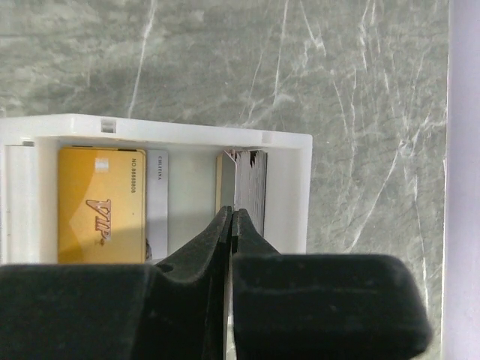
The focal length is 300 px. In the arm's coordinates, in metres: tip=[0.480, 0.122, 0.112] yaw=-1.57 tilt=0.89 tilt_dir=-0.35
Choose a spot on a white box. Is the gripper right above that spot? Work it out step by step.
White box: at (32, 140)
Going straight down, the gripper lands at: (192, 190)
Error right in the picture ≈ -0.100 m
Error up in the picture ≈ 0.036 m
Picture right, in the arm's axes = (cos(yaw), sin(yaw)) = (cos(-1.57), sin(-1.57)) = (0.001, -1.000)
Picture up, in the arm's axes = (-sin(yaw), cos(yaw)) = (1.000, 0.001)
Move = error right × picture right + error up × picture up = -0.100 × (0.001, -1.000) + 0.036 × (1.000, 0.001) = (0.036, 0.100) m
New position = tip + move = (0.480, 0.122) + (0.036, 0.100) = (0.516, 0.222) m
Distance to move = √(0.036² + 0.100²) = 0.106 m
Lined up (within 0.02 m)? 0.106 ≥ 0.02, so no
